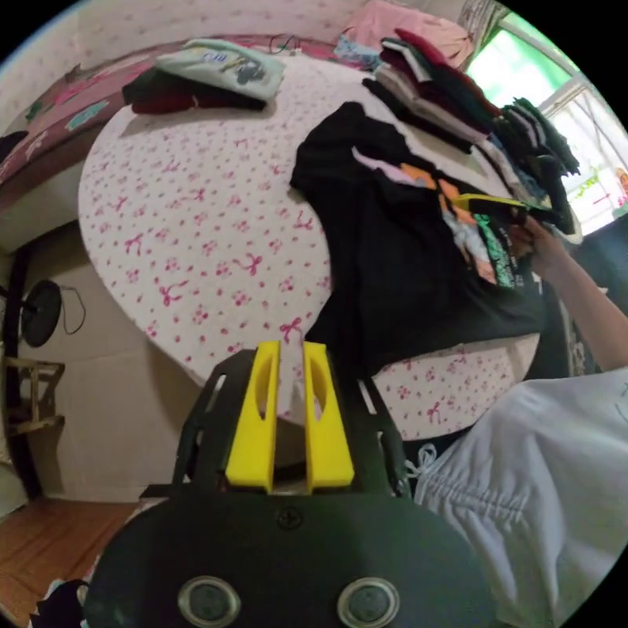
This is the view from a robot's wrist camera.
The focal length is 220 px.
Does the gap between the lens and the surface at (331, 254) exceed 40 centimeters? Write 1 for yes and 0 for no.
0

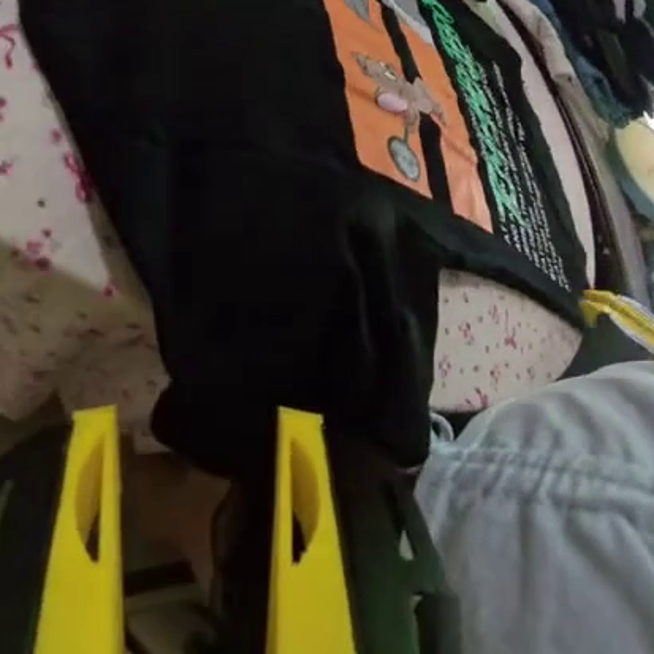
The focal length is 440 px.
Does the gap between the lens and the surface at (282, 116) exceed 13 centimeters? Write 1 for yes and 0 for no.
1

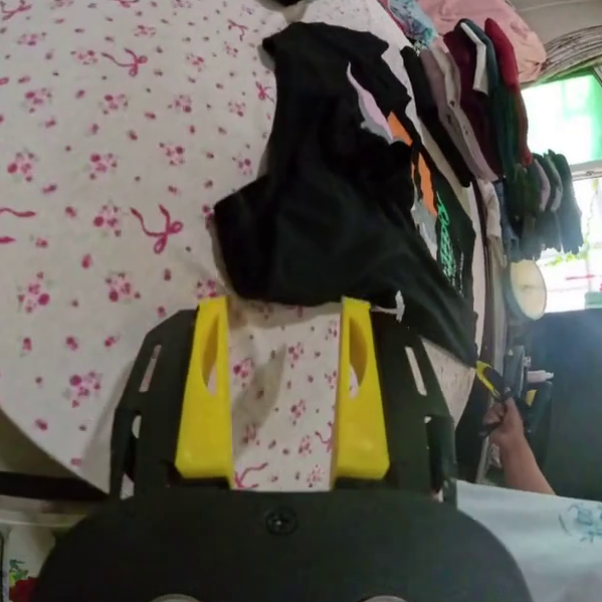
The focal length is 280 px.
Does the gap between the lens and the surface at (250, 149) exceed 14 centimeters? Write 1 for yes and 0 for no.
1

